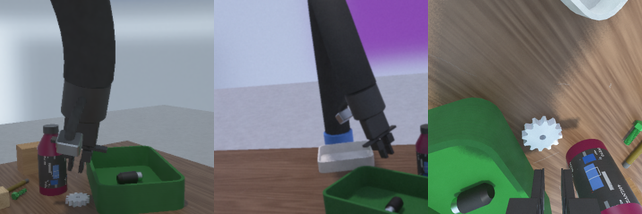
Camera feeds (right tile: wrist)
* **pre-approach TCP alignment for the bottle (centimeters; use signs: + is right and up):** +4.9, -3.4
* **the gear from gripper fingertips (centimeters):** 5.7
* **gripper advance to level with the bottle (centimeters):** 3.0
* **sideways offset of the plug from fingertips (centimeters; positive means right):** -9.2
